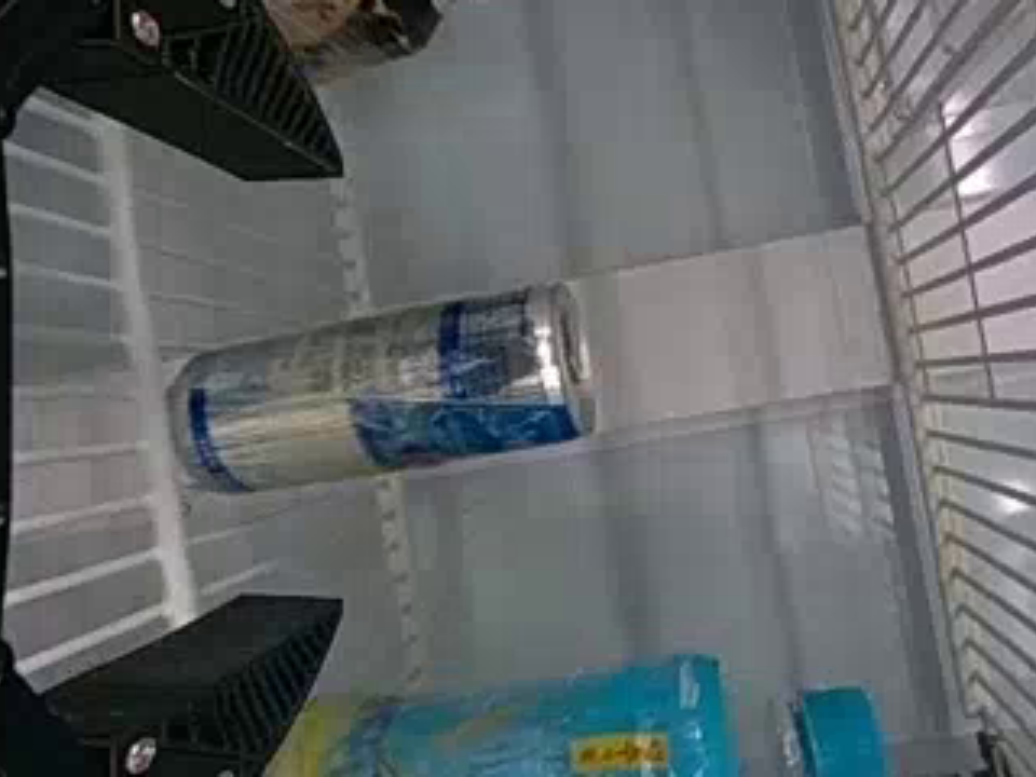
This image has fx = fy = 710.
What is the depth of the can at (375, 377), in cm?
22.9
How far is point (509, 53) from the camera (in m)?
0.398
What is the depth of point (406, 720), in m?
0.231
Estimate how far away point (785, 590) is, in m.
0.381
